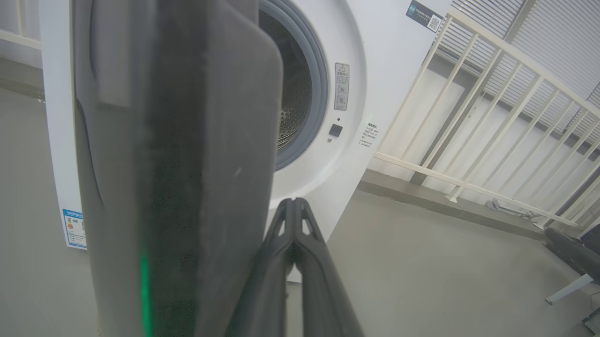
Give the depth of point (73, 213) relative to the camera. In m, please.
Answer: 0.471 m
Give the pixel coordinates of a blue label sticker.
Answer: (74, 227)
What depth does the camera see point (546, 42) at? In m, please.
Answer: 1.209 m
I want to know how far the white railing seen at (492, 117) is from the camera. In m, please.
Answer: 1.455 m
